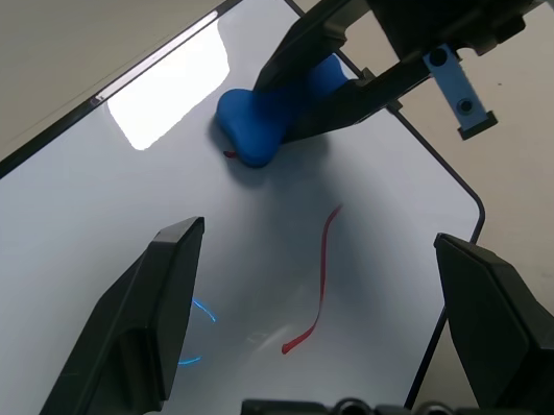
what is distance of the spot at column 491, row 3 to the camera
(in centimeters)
14.5
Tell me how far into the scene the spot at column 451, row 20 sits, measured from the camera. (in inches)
5.9
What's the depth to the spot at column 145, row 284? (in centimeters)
8.6
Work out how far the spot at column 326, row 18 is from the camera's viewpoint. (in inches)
7.3
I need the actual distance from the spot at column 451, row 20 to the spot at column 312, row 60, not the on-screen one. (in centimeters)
7.4
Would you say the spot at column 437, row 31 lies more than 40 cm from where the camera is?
no
